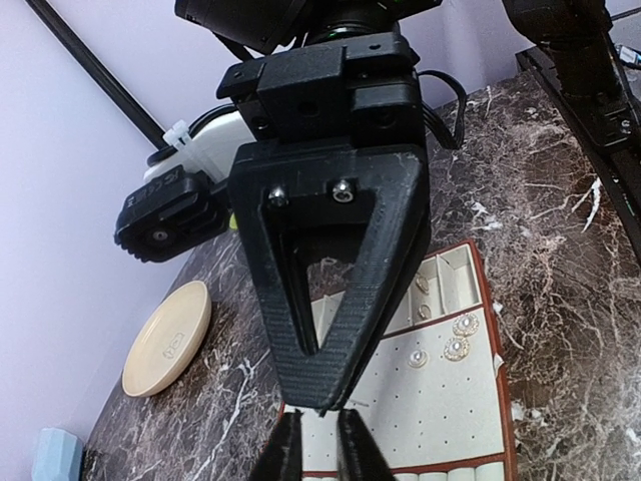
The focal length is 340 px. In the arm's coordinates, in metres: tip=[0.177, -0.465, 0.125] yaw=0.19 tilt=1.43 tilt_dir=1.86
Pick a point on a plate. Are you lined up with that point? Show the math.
Plate: pixel (165, 346)
Spot straight below the gripper: (320, 424)
Error right in the picture ≈ -0.350 m
Error up in the picture ≈ 0.256 m
Picture right, in the arm's axes = (cos(yaw), sin(yaw)) = (cos(0.19), sin(0.19)) = (0.982, 0.189)
Picture up, in the arm's axes = (-sin(yaw), cos(yaw)) = (-0.189, 0.982)
Move = error right × picture right + error up × picture up = -0.350 × (0.982, 0.189) + 0.256 × (-0.189, 0.982) = (-0.392, 0.185) m
Goal = tip + move = (0.177, -0.465) + (-0.392, 0.185) = (-0.215, -0.280) m
Distance to move = √((-0.392)² + 0.185²) = 0.433 m
Lined up (within 0.02 m)? 0.433 ≥ 0.02, so no
